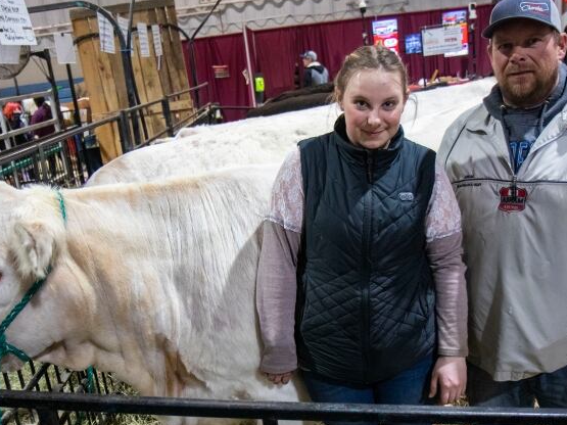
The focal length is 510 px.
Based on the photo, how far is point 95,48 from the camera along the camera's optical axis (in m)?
8.63

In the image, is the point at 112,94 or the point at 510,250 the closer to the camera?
the point at 510,250

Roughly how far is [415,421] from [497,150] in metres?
1.05

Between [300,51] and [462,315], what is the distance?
16528mm

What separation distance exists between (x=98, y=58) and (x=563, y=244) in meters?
8.51

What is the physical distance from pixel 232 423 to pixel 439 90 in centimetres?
435

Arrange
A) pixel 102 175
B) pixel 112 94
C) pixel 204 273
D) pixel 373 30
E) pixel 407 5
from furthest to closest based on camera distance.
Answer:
1. pixel 407 5
2. pixel 373 30
3. pixel 112 94
4. pixel 102 175
5. pixel 204 273

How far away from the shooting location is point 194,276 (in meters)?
2.07

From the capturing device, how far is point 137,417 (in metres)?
3.44

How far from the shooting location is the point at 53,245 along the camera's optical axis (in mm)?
1824

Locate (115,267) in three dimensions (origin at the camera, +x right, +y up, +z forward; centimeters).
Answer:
(-65, -21, 196)

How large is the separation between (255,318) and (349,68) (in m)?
1.03

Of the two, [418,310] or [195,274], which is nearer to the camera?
[418,310]

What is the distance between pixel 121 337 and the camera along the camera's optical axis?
2.07 meters

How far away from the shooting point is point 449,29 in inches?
351

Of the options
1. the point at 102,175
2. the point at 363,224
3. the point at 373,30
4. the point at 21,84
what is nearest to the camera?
the point at 363,224

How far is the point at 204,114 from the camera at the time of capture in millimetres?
8793

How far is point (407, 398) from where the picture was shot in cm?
175

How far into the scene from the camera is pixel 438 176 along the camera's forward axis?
5.48 ft

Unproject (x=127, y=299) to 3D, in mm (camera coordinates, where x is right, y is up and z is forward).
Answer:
(-611, -341, 1986)

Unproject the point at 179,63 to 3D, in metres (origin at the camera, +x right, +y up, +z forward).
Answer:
(-1.98, 2.83, 9.70)

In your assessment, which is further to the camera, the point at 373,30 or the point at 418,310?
the point at 373,30

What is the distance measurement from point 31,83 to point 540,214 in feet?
82.7
